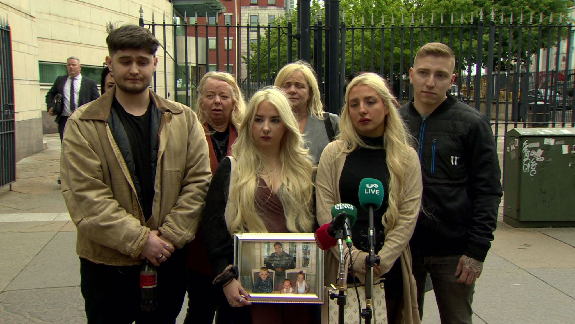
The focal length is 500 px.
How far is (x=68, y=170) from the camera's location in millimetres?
2543

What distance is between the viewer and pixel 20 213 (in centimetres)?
689

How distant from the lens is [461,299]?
2.86 meters

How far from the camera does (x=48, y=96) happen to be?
27.9ft

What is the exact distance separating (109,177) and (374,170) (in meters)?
1.42

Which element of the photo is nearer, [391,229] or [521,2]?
[391,229]

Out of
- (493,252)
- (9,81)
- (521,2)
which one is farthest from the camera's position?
(521,2)

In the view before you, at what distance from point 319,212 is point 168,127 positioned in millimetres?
965

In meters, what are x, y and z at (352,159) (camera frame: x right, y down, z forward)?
(0.36, -0.01, 2.77)

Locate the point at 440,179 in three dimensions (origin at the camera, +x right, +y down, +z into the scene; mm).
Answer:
(889, 102, 2883)

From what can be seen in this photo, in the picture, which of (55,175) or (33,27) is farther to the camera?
(33,27)

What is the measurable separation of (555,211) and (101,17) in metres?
16.8

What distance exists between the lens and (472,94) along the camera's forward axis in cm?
2309

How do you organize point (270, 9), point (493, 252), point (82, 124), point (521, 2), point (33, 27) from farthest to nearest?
point (270, 9), point (521, 2), point (33, 27), point (493, 252), point (82, 124)

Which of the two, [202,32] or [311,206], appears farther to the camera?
[202,32]

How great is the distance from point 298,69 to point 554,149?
13.7 feet

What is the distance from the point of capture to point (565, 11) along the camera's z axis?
94.1 feet

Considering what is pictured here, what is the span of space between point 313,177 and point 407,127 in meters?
0.64

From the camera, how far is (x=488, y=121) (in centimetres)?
338

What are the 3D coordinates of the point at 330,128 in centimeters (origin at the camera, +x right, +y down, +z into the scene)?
(33, -26, 386)

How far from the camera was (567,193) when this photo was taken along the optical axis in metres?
6.35

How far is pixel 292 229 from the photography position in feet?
8.69

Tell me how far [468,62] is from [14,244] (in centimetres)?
627
